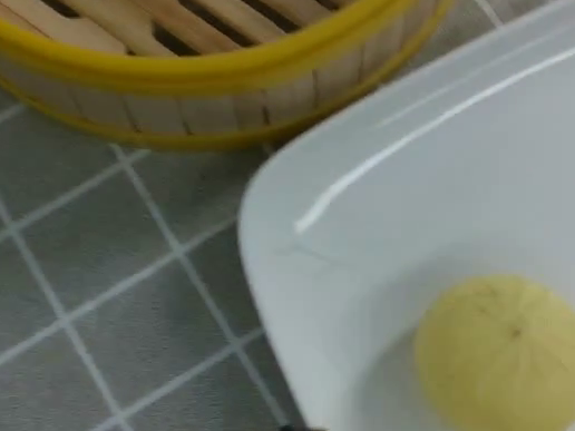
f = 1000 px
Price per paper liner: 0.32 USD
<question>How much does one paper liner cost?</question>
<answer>One paper liner costs 0.32 USD.</answer>
<question>So how far is point (0, 359) from the plate near (512, 85)? Measure in millimetres. Just the number.</question>
<answer>208</answer>
<question>For this image, is the plate near (512, 85) less than 200 millimetres away from the camera?</question>
<answer>no</answer>
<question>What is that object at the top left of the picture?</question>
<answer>A yellow-rimmed slatted basket, like a steamer</answer>
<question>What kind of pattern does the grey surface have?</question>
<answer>A grid of pale lines</answer>
<question>camera to point (347, 344) distance pls
Measure in millimetres. Just the number.</question>
<answer>341</answer>
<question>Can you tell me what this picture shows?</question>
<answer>A round pale yellow item sits on a glossy white dish beside part of a yellow-rimmed slatted basket, all on a grey surface with pale lines.</answer>
